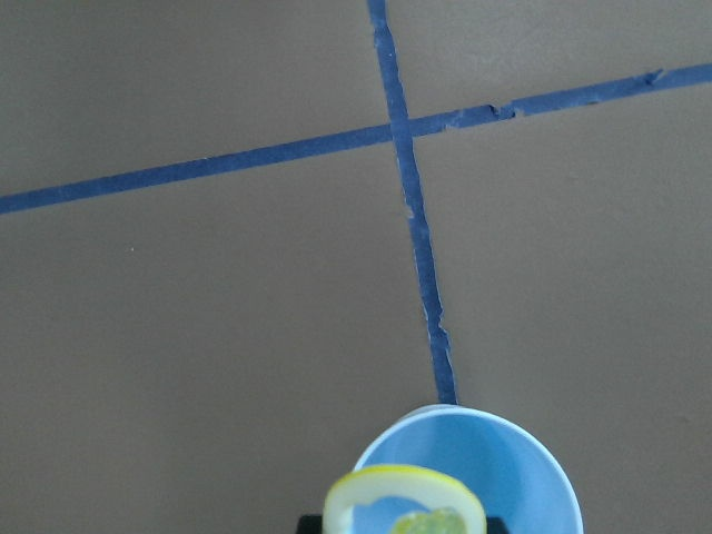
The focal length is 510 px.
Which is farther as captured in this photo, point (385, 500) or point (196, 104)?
point (196, 104)

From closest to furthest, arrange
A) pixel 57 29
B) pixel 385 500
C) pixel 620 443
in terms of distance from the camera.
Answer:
pixel 385 500
pixel 620 443
pixel 57 29

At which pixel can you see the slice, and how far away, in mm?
(403,506), 140 mm

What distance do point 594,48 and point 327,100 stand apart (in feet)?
0.46

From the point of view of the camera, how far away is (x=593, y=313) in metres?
0.25

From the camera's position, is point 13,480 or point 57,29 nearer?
point 13,480

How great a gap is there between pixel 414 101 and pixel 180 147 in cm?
12.7

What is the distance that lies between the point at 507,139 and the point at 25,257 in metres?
0.26

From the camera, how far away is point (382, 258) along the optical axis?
261 mm

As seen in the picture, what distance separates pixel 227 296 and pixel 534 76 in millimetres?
195

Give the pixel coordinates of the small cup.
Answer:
[523, 468]

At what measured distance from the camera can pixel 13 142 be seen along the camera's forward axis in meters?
0.29

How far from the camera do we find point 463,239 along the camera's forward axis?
0.849ft

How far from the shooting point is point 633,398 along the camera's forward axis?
243 mm

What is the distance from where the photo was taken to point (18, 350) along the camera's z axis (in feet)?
0.89

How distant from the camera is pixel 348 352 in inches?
10.10

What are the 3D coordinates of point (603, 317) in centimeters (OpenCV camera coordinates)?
(11.9, 2.5, 24.9)

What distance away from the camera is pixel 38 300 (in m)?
0.27

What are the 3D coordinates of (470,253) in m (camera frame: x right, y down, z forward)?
(0.056, -0.006, 0.258)
